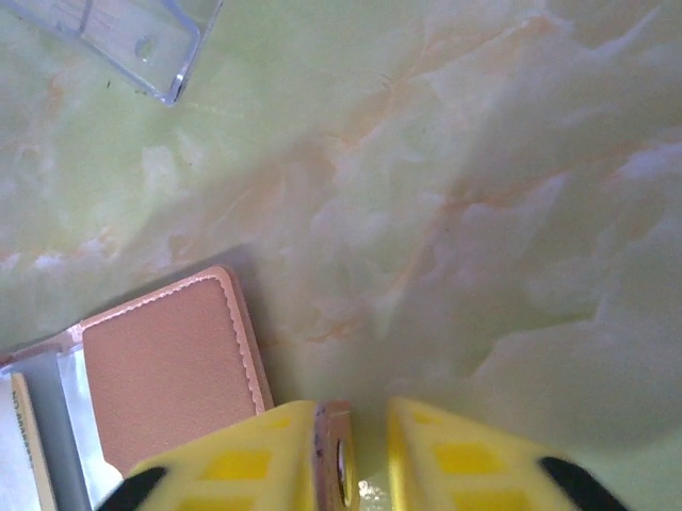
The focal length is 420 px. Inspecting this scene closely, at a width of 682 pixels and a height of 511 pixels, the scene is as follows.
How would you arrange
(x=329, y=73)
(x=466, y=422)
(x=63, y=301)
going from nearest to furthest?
(x=466, y=422)
(x=329, y=73)
(x=63, y=301)

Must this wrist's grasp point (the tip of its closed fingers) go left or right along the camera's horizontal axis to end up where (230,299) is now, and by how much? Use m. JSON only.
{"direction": "left", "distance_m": 0.030}

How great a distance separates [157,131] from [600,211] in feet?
0.390

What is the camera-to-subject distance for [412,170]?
0.094 metres

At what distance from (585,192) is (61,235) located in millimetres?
157

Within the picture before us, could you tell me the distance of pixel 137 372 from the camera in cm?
11.4

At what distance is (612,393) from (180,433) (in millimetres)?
101

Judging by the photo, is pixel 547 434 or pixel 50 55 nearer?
pixel 547 434

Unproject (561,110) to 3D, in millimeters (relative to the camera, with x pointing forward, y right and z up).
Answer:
(83, 44, 29)

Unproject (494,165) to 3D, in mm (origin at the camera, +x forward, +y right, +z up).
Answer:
(88, 32, 19)

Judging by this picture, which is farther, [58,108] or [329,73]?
[58,108]

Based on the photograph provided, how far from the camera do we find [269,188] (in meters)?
0.109

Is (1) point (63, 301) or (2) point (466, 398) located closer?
(2) point (466, 398)

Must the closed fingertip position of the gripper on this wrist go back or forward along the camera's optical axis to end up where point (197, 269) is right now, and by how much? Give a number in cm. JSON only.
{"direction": "forward", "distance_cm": 2.5}

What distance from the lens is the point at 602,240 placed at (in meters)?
0.080

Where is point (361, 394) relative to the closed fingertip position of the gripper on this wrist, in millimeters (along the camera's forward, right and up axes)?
(6, 2, 4)

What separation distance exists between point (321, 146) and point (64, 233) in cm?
9.9

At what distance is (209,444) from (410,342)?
47mm

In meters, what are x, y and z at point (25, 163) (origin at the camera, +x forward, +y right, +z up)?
(0.149, -0.116, 0.034)

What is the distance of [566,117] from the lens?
3.25 inches

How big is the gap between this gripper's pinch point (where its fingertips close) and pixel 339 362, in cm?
1.4

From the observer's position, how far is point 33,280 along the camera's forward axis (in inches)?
5.78

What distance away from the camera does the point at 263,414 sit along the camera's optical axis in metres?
0.083

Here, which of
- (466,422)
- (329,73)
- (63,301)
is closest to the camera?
(466,422)

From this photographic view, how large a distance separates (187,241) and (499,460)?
0.315 ft

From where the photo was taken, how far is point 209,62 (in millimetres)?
117

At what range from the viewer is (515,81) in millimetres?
86
